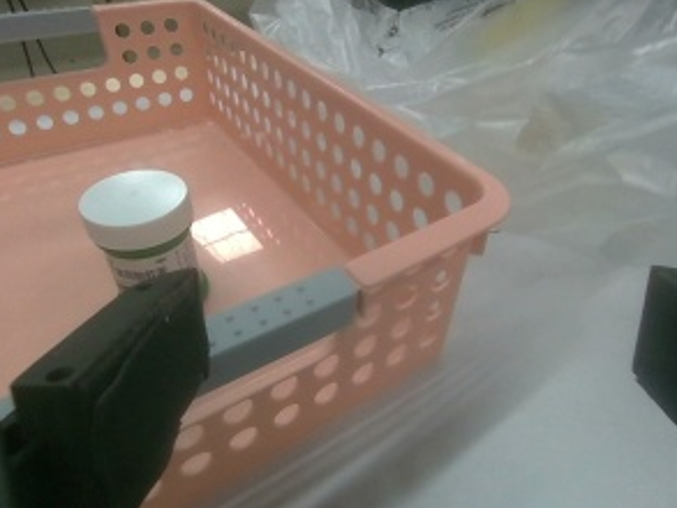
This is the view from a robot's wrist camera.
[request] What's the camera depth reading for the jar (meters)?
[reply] about 0.190 m
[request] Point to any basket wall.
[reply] 403,248
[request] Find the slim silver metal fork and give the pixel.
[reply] can't see any slim silver metal fork
